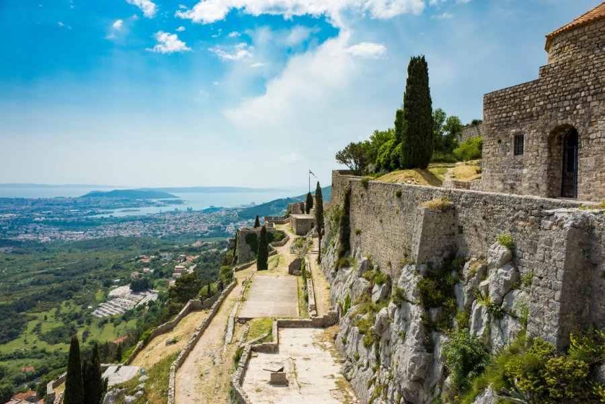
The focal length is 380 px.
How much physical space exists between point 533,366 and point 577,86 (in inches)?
308

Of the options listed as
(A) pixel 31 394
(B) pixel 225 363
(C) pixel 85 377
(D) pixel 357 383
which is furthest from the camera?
(A) pixel 31 394

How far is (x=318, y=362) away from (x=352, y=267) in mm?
6997

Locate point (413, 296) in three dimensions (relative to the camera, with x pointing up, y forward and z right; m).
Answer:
(-3.15, 12.59, 3.71)

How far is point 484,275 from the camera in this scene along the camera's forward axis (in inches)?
401

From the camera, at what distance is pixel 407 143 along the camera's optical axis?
83.1 ft

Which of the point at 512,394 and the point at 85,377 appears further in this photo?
the point at 85,377

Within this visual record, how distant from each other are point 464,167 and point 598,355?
18.8m

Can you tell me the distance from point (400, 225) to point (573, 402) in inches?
410

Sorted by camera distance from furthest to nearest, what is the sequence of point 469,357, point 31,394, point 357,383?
1. point 31,394
2. point 357,383
3. point 469,357

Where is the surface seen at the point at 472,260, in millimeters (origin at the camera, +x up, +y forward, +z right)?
(-1695, 11008, 4968)

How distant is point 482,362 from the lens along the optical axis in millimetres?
8922

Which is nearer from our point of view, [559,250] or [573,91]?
[559,250]

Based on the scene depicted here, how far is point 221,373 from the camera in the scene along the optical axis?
65.8 ft

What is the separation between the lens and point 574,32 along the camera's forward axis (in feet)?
36.2

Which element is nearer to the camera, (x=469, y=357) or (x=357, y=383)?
(x=469, y=357)

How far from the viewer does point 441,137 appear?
37250 mm

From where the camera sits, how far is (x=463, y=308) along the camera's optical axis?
1053 cm

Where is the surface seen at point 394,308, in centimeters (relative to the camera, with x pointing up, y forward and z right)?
(-397, 1405, 344)

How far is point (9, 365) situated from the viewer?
77.0 m

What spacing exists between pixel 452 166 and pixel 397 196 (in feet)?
36.6

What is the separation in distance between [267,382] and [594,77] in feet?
50.9

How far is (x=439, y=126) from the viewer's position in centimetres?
3884
